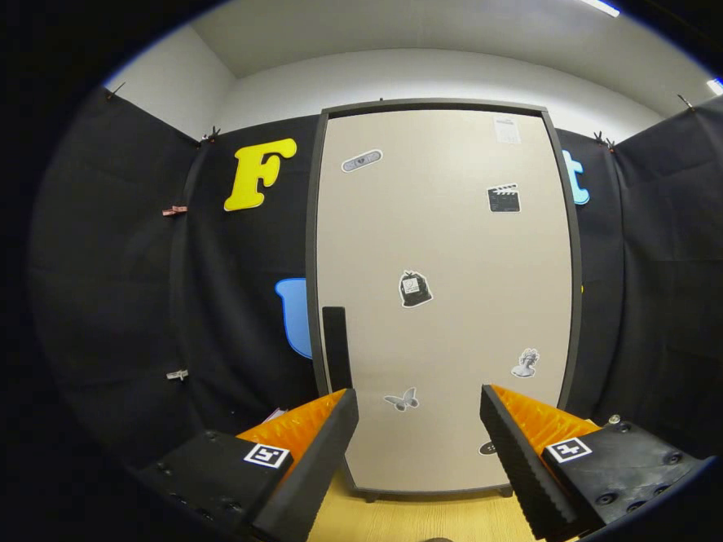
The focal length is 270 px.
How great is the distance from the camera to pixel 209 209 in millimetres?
904

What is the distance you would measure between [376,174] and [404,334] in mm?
278

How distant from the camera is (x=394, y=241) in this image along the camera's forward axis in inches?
14.78

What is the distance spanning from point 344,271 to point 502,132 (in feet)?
1.196

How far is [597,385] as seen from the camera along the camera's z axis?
0.641 meters

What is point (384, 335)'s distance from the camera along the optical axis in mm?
373

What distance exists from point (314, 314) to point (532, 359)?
346mm

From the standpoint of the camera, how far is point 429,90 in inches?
32.71

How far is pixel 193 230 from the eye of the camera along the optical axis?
0.890m

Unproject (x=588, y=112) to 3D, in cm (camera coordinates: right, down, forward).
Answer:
(104.4, -94.9, 72.0)

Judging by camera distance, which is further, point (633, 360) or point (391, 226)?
point (633, 360)

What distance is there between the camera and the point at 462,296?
0.349 meters

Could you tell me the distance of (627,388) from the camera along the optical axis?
52.4 cm

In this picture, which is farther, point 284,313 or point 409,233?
point 284,313

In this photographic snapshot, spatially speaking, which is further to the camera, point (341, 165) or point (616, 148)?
point (616, 148)

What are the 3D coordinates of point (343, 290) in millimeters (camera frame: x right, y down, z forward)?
(-27, 32, 391)

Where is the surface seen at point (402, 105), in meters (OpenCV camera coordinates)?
(0.051, -0.326, 0.373)

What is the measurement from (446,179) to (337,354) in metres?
0.343

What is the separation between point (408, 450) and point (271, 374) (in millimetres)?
630

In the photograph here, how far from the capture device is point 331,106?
871mm

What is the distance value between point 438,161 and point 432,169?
0.060 feet
